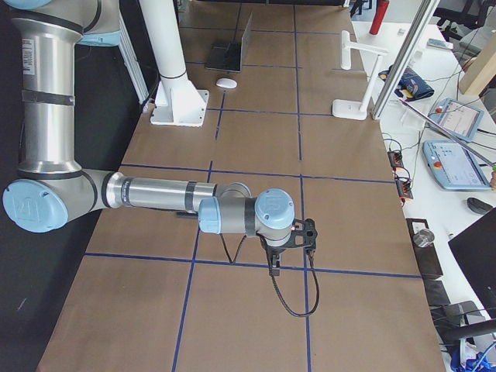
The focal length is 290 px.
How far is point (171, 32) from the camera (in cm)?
112.4
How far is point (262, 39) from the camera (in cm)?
187.2
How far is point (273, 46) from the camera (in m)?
1.839
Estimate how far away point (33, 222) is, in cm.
57.8
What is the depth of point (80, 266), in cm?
101.3
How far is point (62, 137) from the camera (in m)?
0.586
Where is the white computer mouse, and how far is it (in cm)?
(225, 83), 157.1 cm
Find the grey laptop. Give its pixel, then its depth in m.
(226, 56), 1.738 m
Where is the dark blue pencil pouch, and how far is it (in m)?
(411, 85), 1.716 m
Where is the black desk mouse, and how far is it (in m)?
(480, 207), 1.245 m
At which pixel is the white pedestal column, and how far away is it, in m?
(178, 101), 1.381 m
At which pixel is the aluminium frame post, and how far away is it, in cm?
(425, 12), 101.7 cm
